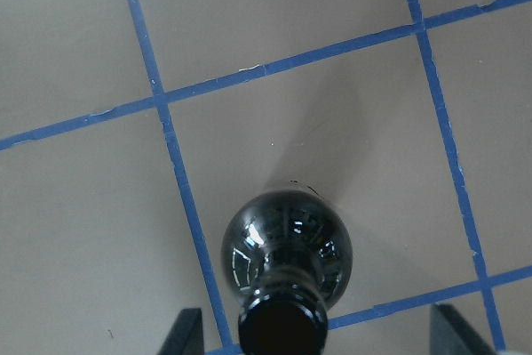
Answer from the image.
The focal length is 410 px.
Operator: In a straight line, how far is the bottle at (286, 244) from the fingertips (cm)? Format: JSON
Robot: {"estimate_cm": 3.9}
